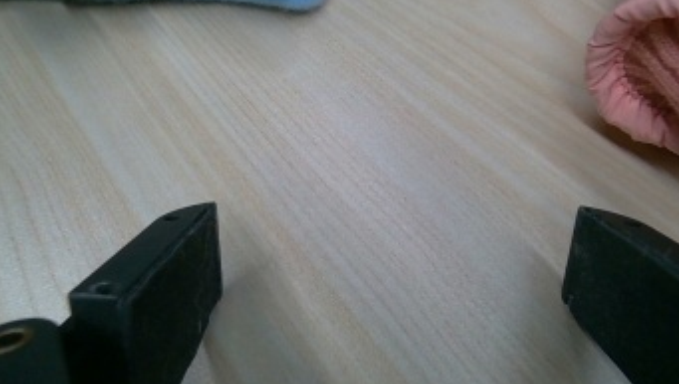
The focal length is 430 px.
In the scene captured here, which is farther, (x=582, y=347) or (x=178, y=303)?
(x=582, y=347)

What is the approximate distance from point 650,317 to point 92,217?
12.2cm

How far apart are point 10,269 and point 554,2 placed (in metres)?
0.18

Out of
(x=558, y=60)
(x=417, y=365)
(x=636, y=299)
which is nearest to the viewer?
(x=636, y=299)

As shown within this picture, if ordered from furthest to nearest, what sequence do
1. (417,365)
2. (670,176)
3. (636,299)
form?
(670,176), (417,365), (636,299)

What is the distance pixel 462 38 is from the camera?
14.3 centimetres

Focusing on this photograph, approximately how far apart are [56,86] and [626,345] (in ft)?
0.53

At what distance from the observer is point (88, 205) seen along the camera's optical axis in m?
0.12

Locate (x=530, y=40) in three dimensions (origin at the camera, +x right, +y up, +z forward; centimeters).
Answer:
(6.4, 5.0, 14.2)

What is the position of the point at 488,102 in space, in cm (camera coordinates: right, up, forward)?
(4.5, 2.7, 13.0)

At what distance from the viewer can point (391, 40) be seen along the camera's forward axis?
0.14 metres

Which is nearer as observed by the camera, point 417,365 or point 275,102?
point 417,365

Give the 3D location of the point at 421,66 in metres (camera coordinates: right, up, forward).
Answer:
(0.026, 0.040, 0.137)

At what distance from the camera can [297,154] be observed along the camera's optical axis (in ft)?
0.40

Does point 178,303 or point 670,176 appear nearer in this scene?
point 178,303

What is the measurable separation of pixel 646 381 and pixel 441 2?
0.13 metres

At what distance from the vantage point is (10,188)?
118mm

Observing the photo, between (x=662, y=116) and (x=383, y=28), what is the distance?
0.09 m

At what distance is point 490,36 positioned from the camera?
143 millimetres

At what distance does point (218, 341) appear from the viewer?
3.83 inches

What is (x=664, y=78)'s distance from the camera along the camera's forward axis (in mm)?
99

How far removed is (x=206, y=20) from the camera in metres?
0.15

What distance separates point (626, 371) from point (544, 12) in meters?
0.12
